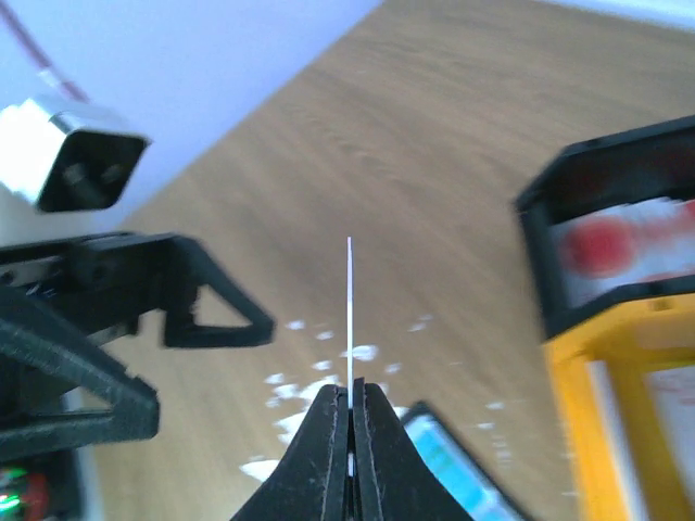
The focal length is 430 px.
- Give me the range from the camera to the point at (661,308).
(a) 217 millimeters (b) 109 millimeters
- a
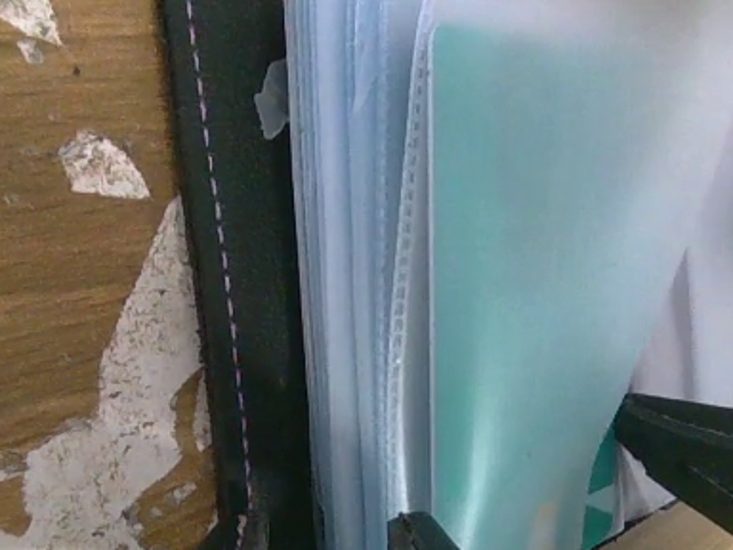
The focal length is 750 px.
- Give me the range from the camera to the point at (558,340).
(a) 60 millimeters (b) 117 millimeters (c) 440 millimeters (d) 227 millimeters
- b
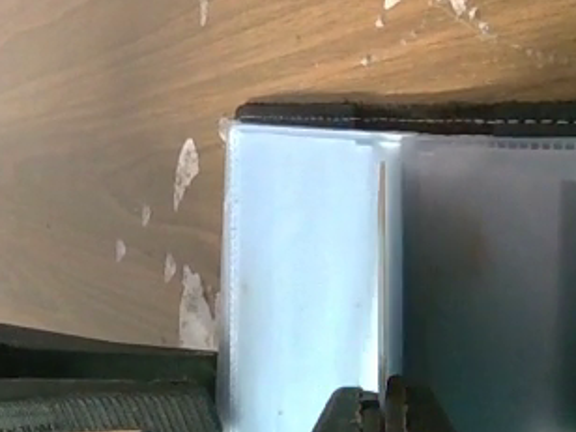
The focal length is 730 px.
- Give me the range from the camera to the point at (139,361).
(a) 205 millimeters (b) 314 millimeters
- a
